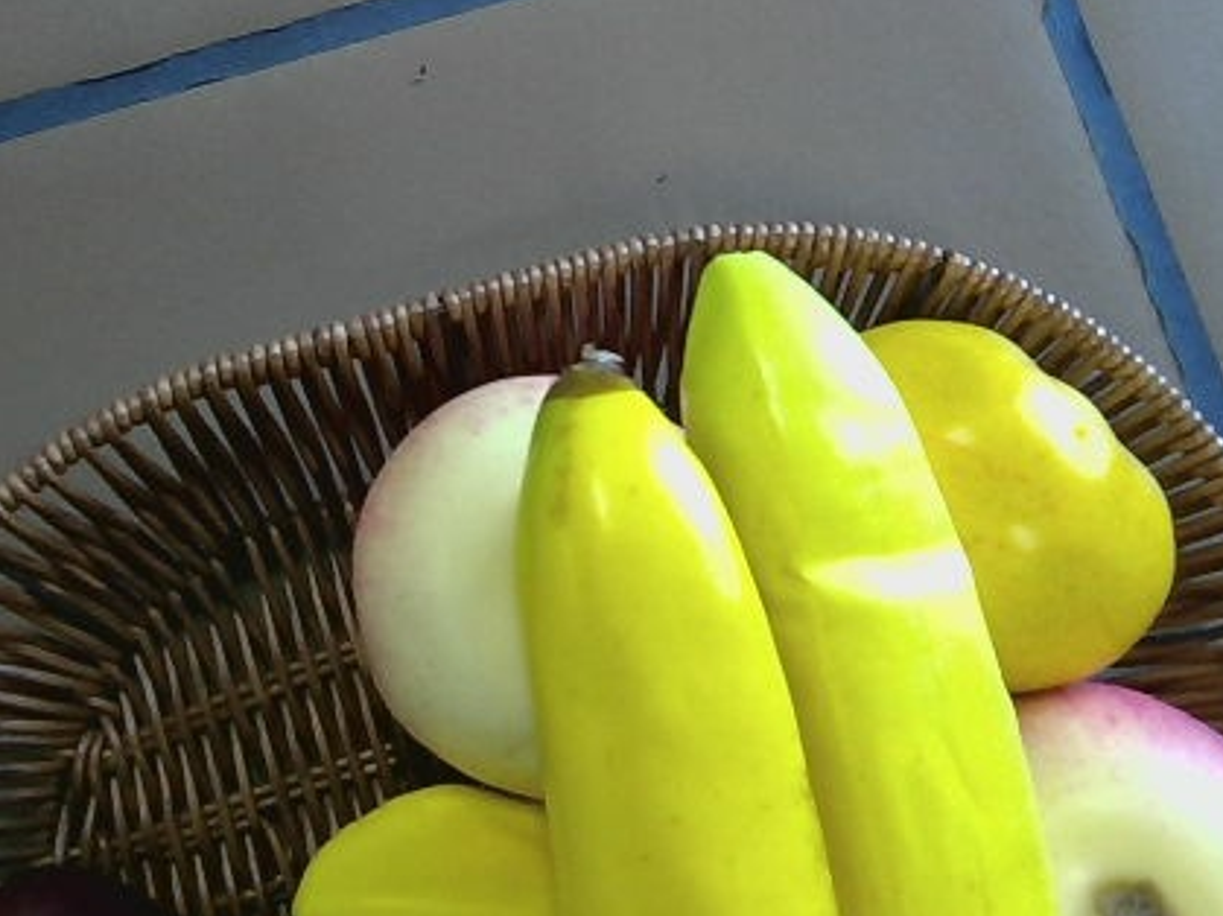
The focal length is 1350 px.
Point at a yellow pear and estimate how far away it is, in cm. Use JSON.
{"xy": [1011, 494], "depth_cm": 23.8}
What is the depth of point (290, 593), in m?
0.308
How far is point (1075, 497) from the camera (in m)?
0.239
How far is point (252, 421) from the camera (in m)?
0.288
